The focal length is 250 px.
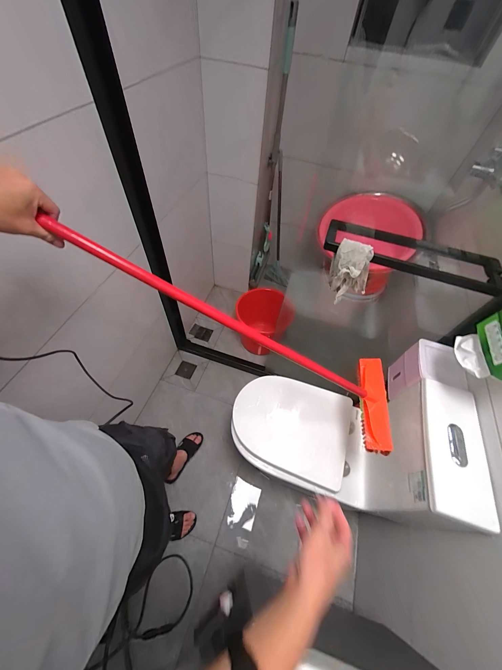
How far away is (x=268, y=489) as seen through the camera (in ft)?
4.250

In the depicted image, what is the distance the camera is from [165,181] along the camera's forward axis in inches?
50.39

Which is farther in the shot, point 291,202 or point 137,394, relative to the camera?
point 291,202

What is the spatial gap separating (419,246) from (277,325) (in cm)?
79.5

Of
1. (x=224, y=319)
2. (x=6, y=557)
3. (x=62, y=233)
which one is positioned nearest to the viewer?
(x=6, y=557)

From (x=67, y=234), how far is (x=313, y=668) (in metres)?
0.787

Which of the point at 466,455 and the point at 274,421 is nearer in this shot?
the point at 466,455

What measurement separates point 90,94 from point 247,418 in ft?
3.543

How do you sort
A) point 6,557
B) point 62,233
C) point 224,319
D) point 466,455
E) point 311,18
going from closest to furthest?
point 6,557
point 62,233
point 224,319
point 466,455
point 311,18

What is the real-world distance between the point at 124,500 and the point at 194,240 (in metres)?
1.581

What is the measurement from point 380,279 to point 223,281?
1.110 meters

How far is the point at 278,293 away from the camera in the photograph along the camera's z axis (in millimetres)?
1461

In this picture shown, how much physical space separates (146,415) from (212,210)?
4.053 feet

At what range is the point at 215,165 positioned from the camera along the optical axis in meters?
1.265

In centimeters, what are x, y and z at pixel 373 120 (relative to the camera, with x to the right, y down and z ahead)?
(71.9, -126.3, 147.7)

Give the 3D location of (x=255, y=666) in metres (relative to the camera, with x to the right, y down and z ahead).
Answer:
(0.005, 0.350, 0.265)

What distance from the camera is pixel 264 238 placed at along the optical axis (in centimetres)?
172.3

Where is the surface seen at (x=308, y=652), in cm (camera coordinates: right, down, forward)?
(9.6, 53.2, 42.0)

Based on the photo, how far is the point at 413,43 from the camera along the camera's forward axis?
1.242 m

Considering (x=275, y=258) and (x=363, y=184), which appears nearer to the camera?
(x=363, y=184)

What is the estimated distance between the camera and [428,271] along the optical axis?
659mm

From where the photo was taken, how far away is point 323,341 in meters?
1.433

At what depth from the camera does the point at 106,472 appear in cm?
34.3
